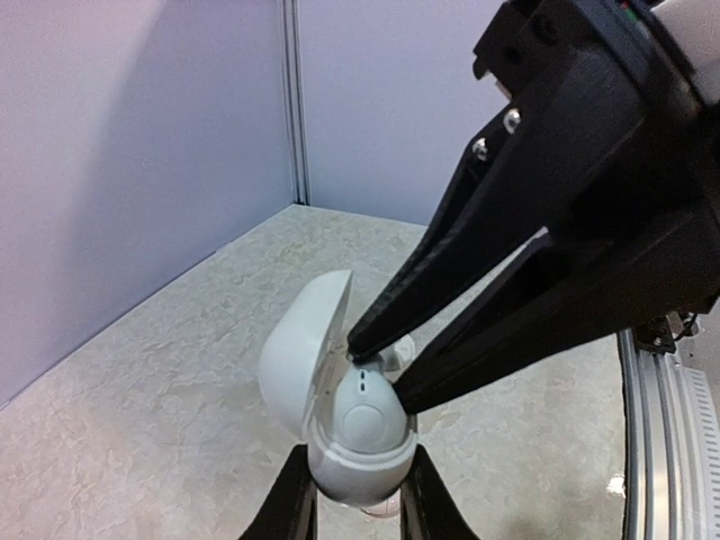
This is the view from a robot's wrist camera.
Input: I need to know: is point (227, 196) over 1 m from the camera? Answer yes or no.
Output: No
Input: Which is the more distant of point (425, 267) and point (484, 447)? Tell me briefly.
Output: Point (484, 447) is further away.
Input: Where along the depth axis is point (657, 176), counting from the camera, in m? Tell me briefly.
Output: Around 0.061 m.
Input: How much is the distance from point (657, 176) to point (46, 78), in m? Tell me briefly.
Output: 0.603 m
Input: For my depth test, please say which of point (186, 334) and point (59, 413) is the farther object. Tell me briefly.
Output: Point (186, 334) is the farther one.
Input: How far away does point (46, 78) sit from the point where this was shot, in m? Tell me briefly.
Output: Around 0.351 m.
Input: Tell me how far it is between point (425, 267) and point (227, 196). Give it in m. Tell me briefly.
Output: 0.732 m
